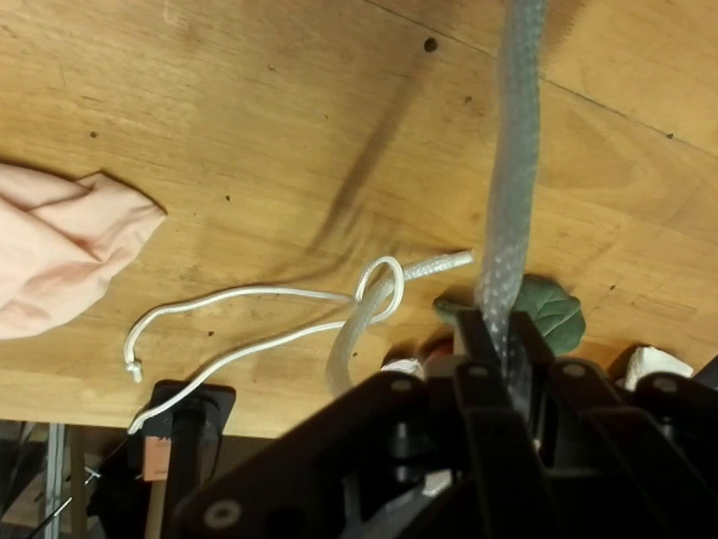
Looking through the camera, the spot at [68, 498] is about 173.7 cm away.
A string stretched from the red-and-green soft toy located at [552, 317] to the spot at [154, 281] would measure 36.1 cm.
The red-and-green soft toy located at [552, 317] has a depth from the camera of 52.3 cm.
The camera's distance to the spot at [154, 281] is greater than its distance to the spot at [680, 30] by 7.8 cm.
